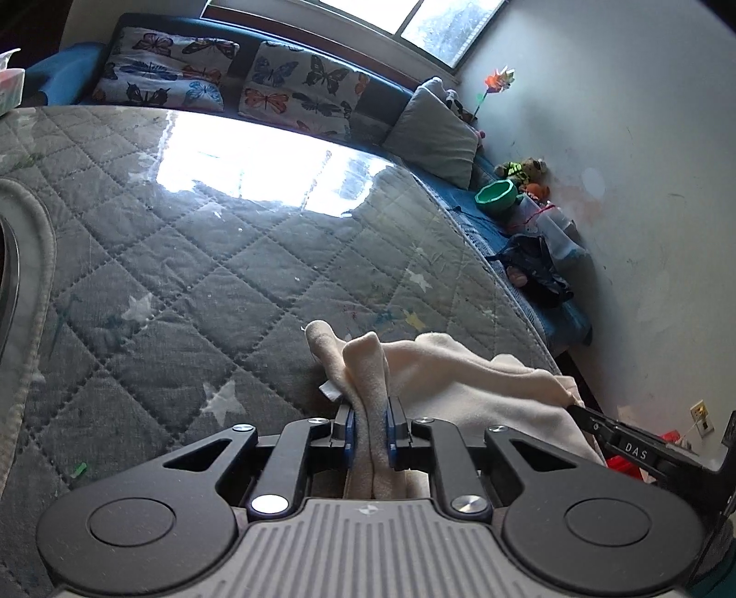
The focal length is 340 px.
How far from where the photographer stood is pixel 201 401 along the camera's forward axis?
14.6 cm

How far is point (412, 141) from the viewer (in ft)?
5.927

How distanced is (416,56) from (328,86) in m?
1.323

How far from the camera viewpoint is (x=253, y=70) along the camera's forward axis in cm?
121.4

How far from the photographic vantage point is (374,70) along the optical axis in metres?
1.810

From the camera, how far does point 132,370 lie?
0.444 ft

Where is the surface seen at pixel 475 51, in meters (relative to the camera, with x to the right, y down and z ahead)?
(0.953, -2.388, 2.188)

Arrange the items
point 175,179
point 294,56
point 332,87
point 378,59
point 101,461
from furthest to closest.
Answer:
point 378,59, point 332,87, point 294,56, point 175,179, point 101,461

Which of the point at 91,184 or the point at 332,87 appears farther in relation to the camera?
the point at 332,87

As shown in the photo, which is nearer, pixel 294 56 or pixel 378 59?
pixel 294 56

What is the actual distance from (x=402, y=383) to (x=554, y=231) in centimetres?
173.9

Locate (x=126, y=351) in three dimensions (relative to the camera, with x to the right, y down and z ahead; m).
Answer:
(-0.122, 0.015, 0.139)

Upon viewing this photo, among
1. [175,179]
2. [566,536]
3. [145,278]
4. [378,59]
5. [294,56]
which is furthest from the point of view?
[378,59]

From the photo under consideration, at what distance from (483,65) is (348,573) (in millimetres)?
3200

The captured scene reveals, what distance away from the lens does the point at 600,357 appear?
1.572 meters

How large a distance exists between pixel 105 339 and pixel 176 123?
30.8 centimetres

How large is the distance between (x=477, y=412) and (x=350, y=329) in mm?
100

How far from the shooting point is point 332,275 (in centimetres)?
25.7

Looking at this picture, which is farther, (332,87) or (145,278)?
(332,87)

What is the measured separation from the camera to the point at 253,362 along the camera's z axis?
0.576 ft

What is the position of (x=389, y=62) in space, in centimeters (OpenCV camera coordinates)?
(16.3, -201.2, 207.8)

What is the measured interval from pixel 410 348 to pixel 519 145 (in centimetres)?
242.1

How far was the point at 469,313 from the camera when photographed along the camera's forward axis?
1.057 feet
